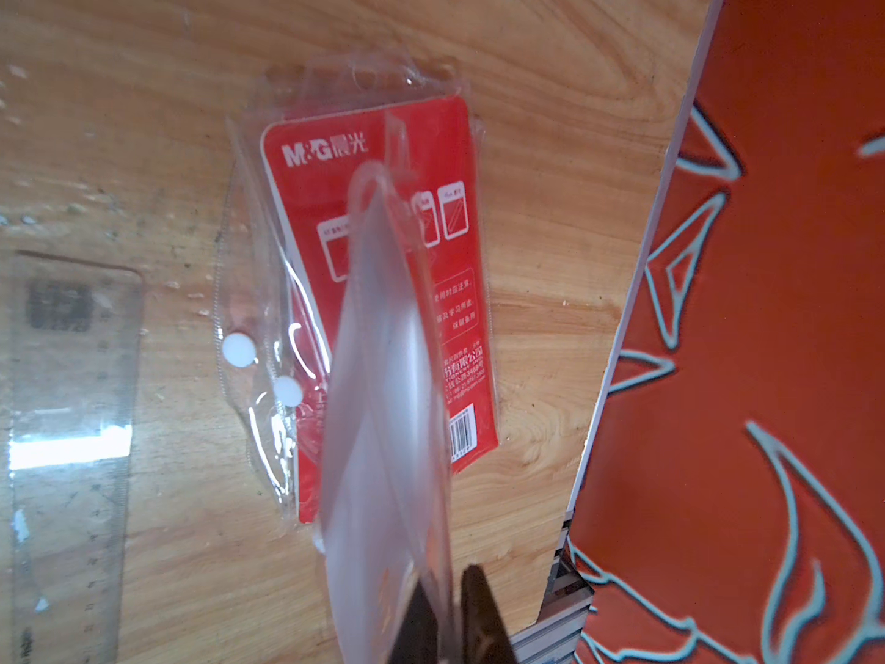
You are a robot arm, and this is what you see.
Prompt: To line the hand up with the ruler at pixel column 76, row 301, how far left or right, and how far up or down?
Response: Left: 11.7 cm / up: 4.6 cm.

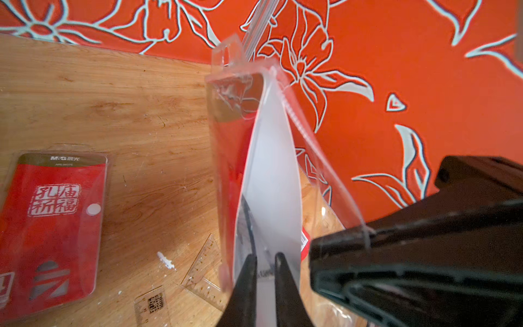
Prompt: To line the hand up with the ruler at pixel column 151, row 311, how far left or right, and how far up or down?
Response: Left: 12.7 cm / down: 14.8 cm.

